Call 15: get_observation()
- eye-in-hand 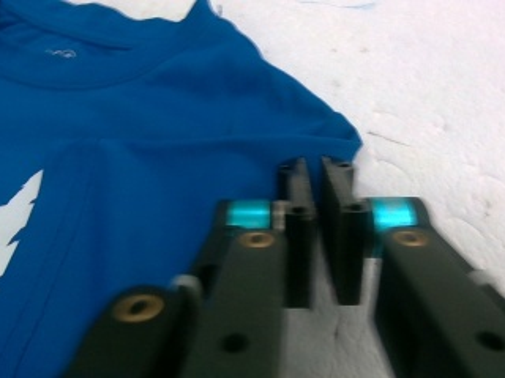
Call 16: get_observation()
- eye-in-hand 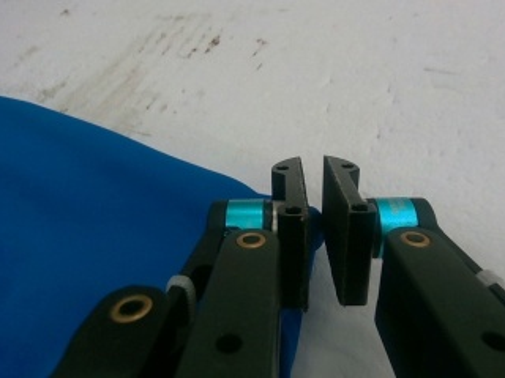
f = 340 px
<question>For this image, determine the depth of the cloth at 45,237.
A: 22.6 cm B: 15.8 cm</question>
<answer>B</answer>
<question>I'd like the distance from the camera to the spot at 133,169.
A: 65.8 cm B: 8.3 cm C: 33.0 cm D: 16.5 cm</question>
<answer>D</answer>
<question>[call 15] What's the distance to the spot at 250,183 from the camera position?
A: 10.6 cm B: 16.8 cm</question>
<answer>A</answer>
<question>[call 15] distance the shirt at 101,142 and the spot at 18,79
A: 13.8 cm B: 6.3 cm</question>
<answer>B</answer>
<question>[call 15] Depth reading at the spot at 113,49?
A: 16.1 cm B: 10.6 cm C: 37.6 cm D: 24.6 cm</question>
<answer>A</answer>
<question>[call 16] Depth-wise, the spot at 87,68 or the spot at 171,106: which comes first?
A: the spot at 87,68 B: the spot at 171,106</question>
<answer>B</answer>
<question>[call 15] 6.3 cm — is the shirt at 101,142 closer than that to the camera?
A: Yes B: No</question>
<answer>B</answer>
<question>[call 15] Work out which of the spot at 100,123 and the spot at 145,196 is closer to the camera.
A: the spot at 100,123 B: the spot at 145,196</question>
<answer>B</answer>
